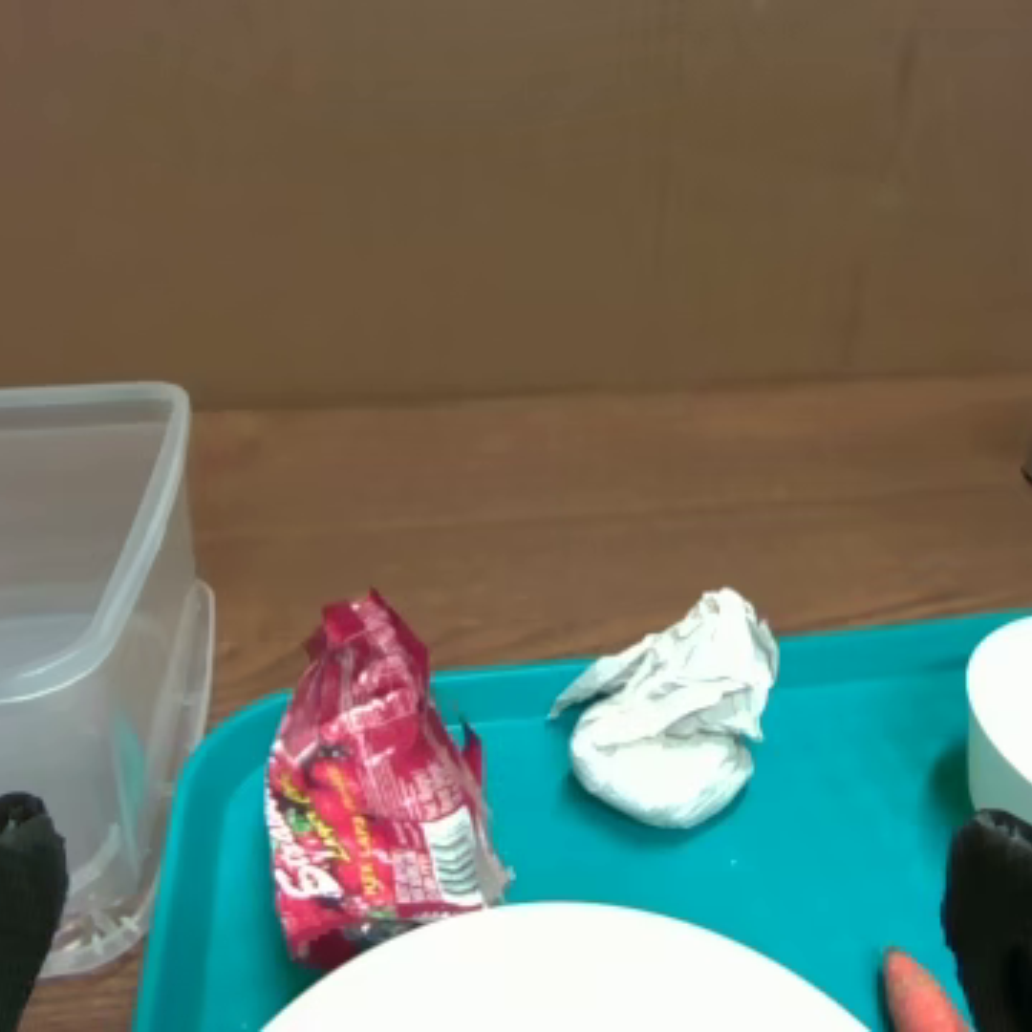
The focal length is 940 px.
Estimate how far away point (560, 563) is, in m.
0.45
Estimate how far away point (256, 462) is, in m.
0.54
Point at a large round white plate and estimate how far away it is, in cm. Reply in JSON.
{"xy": [534, 964], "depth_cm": 24.3}
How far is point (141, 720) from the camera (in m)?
0.28
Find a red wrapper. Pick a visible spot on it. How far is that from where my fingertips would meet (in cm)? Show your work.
Where the fingertips would meet: pixel (498, 849), depth: about 9.5 cm
Red wrapper: pixel (385, 864), depth: about 26.4 cm
Ahead = object depth - fingertip depth = 26.4 - 9.5 = 16.9 cm
Right of the fingertips: about -3.4 cm
Down from the fingertips: about 6.4 cm
Total distance = sqrt(ahead^2 + right^2 + down^2) = sqrt(16.9^2 + (-3.4)^2 + 6.4^2) = 18.4 cm
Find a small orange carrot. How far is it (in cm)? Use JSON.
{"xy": [901, 978], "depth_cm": 24.4}
